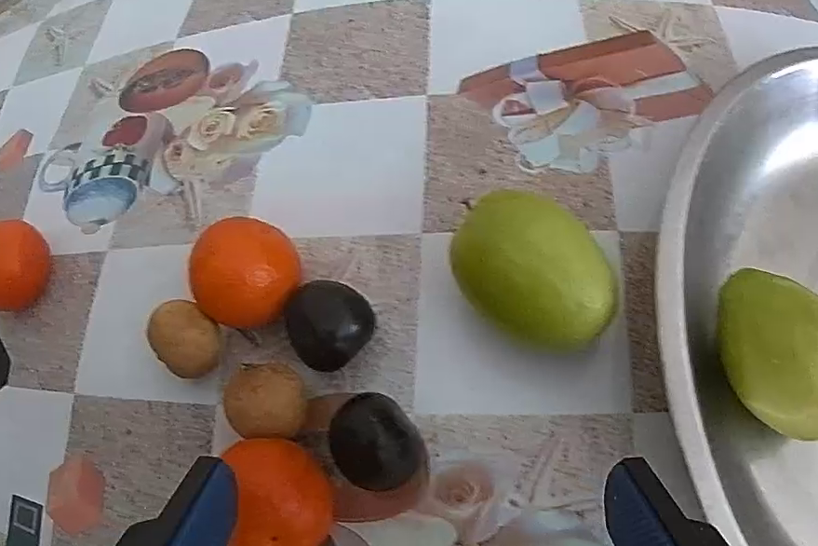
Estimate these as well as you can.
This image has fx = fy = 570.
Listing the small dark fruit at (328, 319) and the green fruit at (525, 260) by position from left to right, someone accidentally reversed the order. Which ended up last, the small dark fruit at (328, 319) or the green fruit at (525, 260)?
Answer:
The small dark fruit
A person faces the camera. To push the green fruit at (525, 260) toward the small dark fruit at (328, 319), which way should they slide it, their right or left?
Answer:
Right
